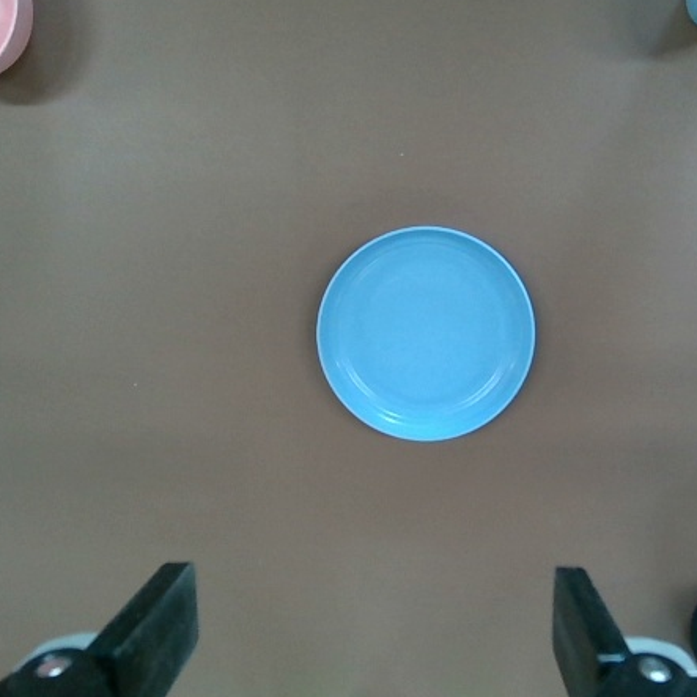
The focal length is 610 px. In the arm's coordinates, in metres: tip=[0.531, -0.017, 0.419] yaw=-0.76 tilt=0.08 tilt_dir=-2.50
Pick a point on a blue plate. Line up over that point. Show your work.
Blue plate: at (425, 332)
Going straight down, the gripper lands at: (411, 335)
Offset right in the image ≈ 0.014 m
Offset up in the image ≈ 0.002 m
Image right, in the arm's axes = (cos(yaw), sin(yaw)) = (cos(-0.76), sin(-0.76)) = (0.725, -0.689)
Image up, in the arm's axes = (-sin(yaw), cos(yaw)) = (0.689, 0.725)
Move = offset right * image right + offset up * image up = 0.014 * (0.725, -0.689) + 0.002 * (0.689, 0.725) = (0.012, -0.008) m
Target = tip + move = (0.531, -0.017) + (0.012, -0.008) = (0.543, -0.025) m
Length of the move = sqrt(0.012^2 + (-0.008)^2) = 0.014 m
Lined up before the move (within 0.02 m)? 0.014 < 0.02, so yes
